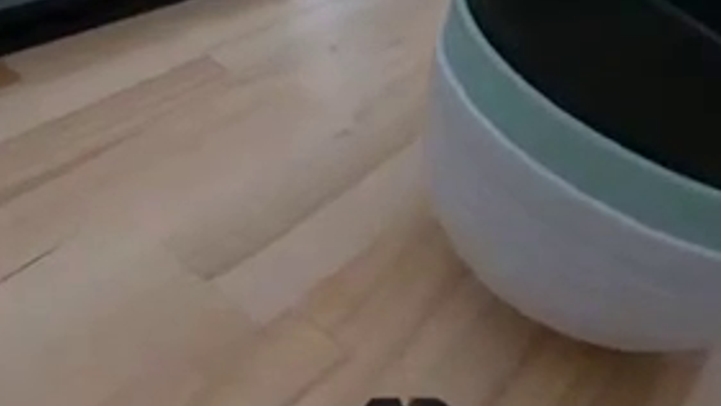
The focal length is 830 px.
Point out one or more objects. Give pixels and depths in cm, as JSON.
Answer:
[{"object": "pale mint green bowl", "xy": [640, 178], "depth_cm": 20.4}, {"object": "white bowl", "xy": [604, 271], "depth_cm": 22.0}, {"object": "black bowl", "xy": [694, 62], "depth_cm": 19.1}]

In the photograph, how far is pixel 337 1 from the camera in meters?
0.439

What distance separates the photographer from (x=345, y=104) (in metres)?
0.363

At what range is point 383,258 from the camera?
29.1cm

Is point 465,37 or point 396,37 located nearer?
point 465,37

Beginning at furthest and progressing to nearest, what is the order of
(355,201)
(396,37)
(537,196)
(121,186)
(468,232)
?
(396,37)
(355,201)
(121,186)
(468,232)
(537,196)

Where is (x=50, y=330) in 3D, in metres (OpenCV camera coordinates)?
(-0.086, 0.035, 0.224)

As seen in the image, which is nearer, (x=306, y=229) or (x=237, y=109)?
(x=306, y=229)

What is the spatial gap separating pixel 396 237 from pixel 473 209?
0.217 feet

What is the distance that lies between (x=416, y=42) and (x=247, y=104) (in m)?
0.124

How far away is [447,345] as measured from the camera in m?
0.268

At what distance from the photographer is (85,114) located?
0.998 ft

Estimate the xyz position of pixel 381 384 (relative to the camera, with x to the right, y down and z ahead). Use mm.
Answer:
(6, 54, 246)

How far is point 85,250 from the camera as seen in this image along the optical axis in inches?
9.91

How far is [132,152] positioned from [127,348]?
91 mm

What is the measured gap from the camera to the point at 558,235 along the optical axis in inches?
8.71

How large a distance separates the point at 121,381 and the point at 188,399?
0.018m

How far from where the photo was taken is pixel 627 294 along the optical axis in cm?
22.2
